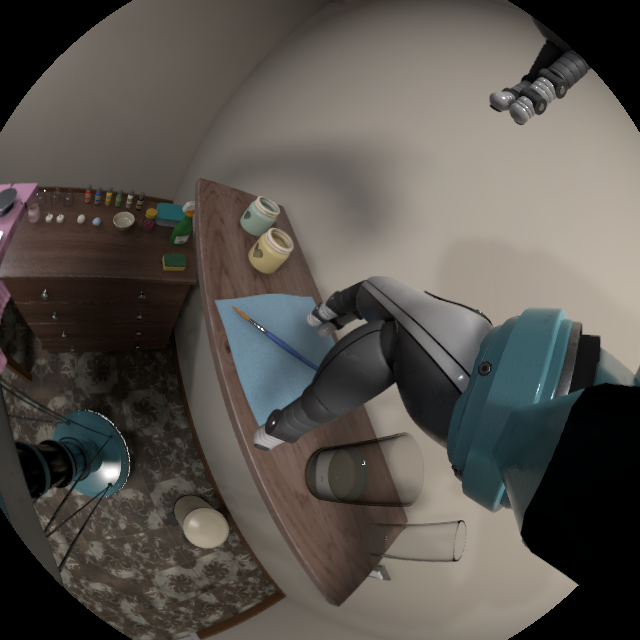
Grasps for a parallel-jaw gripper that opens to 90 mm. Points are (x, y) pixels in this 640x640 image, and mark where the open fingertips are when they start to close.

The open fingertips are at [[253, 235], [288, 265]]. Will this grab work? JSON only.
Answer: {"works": true}

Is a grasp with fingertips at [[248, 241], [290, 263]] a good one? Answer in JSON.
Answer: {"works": true}

